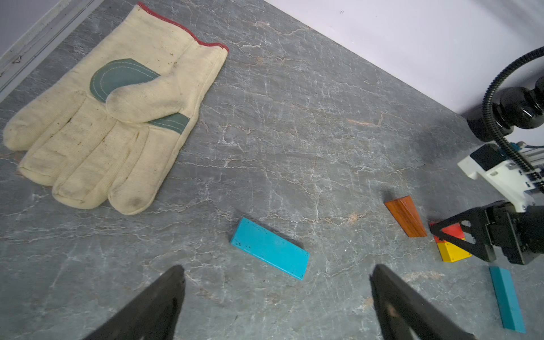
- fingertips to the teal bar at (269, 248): 12.3 centimeters
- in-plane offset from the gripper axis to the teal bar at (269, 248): 0.6 centimeters left, 8.4 centimeters down
